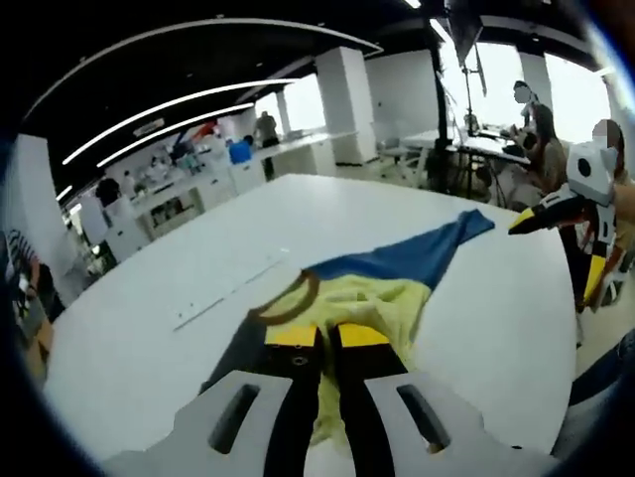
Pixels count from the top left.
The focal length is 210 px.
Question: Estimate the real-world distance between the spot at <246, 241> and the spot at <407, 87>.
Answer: 14.4 feet

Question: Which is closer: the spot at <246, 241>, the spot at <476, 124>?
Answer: The spot at <246, 241>

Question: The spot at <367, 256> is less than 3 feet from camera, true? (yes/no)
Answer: Yes

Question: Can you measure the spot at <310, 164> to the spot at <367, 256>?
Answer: 9.1 feet

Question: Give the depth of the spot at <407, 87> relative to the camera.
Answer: 10.5 feet

